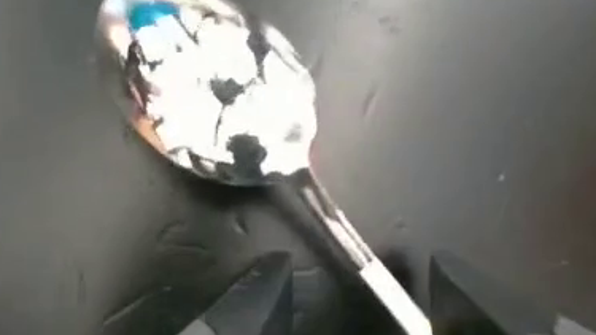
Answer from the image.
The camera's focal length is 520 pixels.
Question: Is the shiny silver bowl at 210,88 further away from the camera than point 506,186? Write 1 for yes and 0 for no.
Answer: 0

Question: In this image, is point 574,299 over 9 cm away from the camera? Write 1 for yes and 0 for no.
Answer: 1

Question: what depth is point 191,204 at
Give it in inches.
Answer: 4.3 in

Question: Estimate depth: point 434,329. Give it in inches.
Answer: 3.8 in

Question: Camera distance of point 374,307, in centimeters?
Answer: 11.3 cm

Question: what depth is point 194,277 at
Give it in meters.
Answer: 0.107 m

